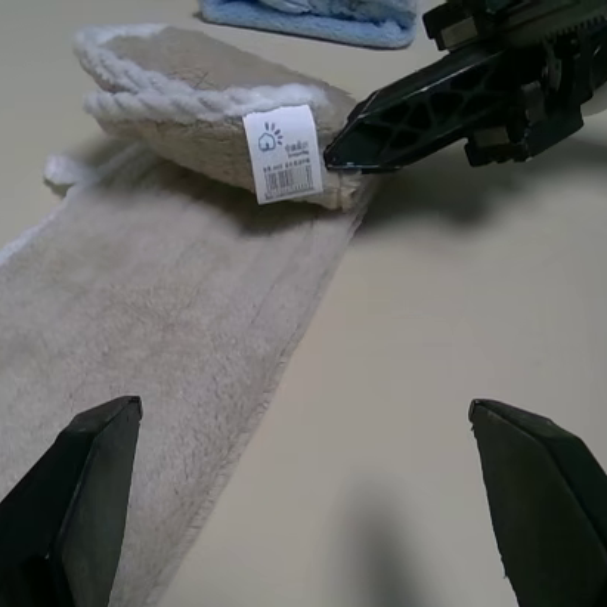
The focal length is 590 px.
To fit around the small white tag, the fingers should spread 2.8 cm.
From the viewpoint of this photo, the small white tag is 23.4 cm away.
